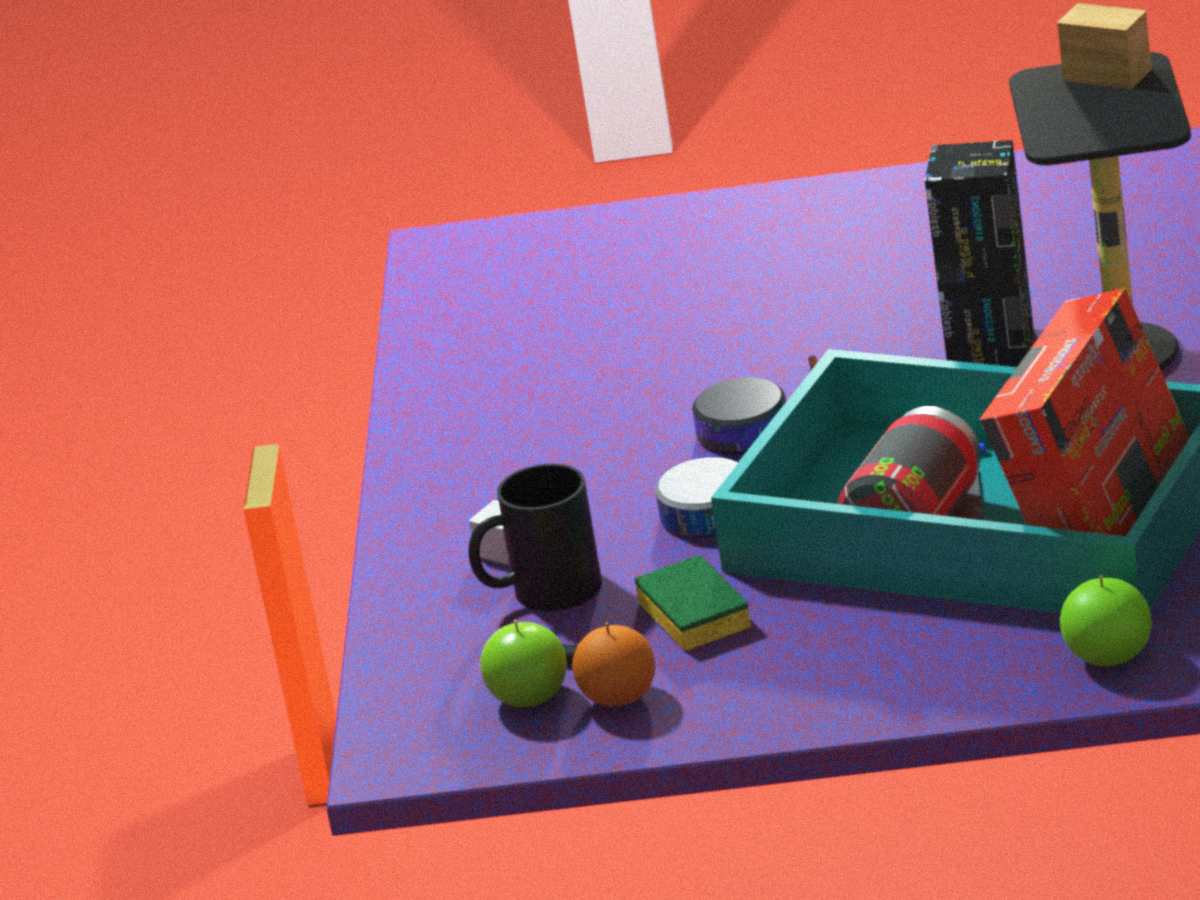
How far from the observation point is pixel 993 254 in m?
3.940

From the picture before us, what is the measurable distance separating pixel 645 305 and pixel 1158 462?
2.212ft

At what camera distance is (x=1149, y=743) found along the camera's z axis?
4.994 metres

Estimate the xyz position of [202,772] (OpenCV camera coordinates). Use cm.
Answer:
(-47.4, 38.5, 523.2)

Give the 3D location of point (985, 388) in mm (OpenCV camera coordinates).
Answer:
(339, -54, 3852)

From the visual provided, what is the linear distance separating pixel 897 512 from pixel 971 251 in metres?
0.378

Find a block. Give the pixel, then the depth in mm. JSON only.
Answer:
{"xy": [1104, 45], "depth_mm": 3869}

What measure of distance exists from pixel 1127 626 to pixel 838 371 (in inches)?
19.83

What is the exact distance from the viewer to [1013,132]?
640.8 cm

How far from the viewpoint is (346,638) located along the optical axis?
12.319 feet

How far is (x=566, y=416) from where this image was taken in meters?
4.038

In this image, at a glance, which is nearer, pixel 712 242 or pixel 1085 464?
pixel 1085 464

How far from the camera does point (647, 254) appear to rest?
4.299 m

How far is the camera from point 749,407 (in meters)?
3.930

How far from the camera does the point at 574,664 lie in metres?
3.584

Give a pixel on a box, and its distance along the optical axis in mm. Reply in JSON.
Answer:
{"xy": [979, 252], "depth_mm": 3941}

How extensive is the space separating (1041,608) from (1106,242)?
0.435 meters

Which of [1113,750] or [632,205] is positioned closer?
[632,205]

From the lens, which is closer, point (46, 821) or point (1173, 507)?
point (1173, 507)
